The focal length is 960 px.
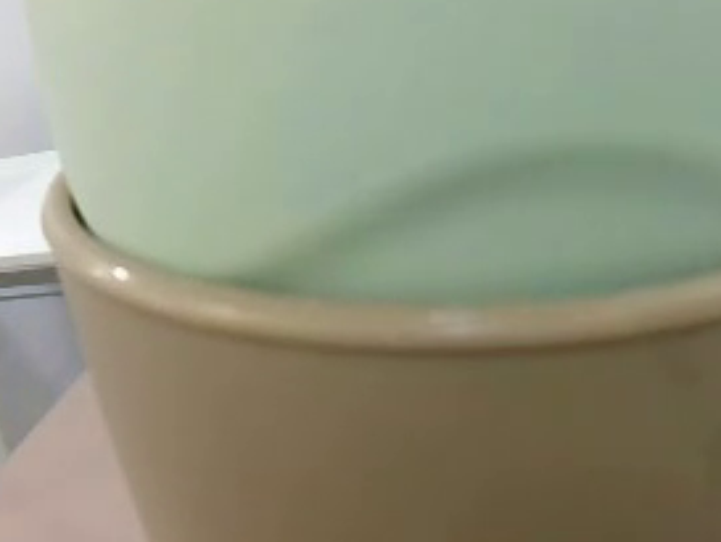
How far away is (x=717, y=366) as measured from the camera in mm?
59

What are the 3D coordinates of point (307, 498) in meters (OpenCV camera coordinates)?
(-0.004, 0.016, 0.066)

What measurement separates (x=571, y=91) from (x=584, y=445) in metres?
0.023

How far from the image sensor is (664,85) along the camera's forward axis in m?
0.055

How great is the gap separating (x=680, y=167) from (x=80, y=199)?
1.74 inches

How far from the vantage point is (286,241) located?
61 millimetres

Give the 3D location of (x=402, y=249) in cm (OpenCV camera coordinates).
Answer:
(0.3, -0.1, 6.0)

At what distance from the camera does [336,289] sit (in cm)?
6.2

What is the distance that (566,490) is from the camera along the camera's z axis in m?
0.062

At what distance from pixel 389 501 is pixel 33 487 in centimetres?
56.3

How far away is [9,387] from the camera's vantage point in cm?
210.8

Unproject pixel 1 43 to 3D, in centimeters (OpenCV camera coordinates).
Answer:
(-86.3, -54.1, 214.6)

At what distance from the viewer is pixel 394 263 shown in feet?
0.197

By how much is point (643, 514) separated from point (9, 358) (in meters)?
2.216

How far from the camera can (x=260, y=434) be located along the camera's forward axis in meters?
0.065

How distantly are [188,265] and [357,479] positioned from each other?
1.9 centimetres

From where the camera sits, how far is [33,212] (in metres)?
1.279
